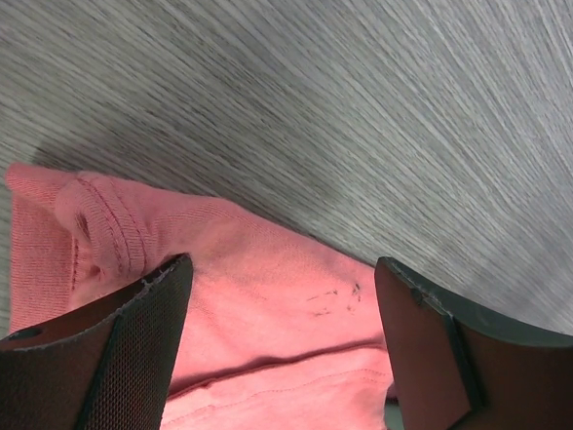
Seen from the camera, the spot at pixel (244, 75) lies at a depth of 13.1 cm.
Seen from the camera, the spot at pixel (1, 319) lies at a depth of 13.8 cm.
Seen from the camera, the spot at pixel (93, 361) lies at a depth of 7.3 cm.
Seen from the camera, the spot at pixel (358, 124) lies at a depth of 15.5 cm.
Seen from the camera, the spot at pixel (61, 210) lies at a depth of 11.9 cm.
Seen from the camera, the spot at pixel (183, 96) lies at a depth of 12.7 cm.
